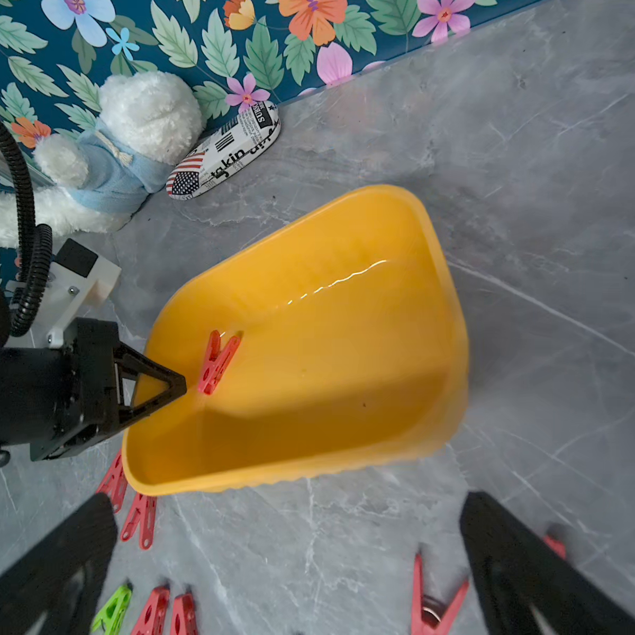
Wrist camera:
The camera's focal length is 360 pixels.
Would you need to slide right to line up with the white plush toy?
No

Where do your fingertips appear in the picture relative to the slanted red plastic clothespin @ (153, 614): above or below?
Above

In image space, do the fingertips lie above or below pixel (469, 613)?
Above

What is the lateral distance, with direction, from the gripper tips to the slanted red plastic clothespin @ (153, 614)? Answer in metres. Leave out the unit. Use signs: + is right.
-0.097

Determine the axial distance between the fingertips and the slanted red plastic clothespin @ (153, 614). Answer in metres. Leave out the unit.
0.084

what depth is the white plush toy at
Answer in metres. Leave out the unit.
0.421

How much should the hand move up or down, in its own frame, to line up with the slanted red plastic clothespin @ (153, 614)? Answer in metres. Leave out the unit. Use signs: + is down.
0.230

